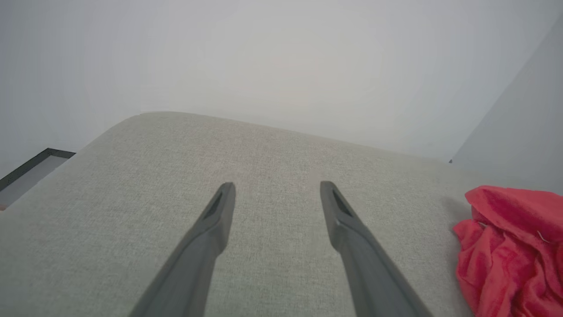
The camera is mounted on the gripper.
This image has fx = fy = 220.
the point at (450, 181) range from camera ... 34.5 centimetres
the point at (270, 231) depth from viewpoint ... 22.4 centimetres
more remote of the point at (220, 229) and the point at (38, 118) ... The point at (38, 118)
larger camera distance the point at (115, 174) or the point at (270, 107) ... The point at (270, 107)
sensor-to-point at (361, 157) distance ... 36.8 centimetres
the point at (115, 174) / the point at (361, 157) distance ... 35.8 centimetres
